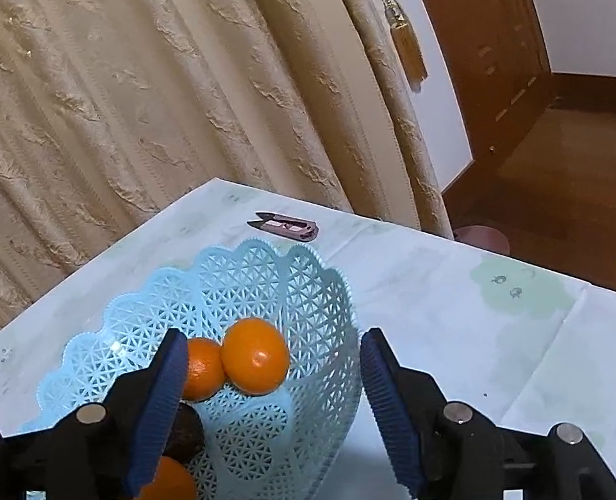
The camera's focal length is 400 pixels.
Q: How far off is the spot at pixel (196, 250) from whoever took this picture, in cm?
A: Approximately 39.8 centimetres.
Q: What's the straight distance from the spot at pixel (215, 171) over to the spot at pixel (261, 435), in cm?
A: Approximately 69.1 centimetres.
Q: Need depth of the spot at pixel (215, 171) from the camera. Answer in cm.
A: Approximately 80.5 centimetres.
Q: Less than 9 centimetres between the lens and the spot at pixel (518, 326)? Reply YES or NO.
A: NO.
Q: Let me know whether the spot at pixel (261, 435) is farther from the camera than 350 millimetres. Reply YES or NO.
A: NO.
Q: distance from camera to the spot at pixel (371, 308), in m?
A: Approximately 0.237 metres.
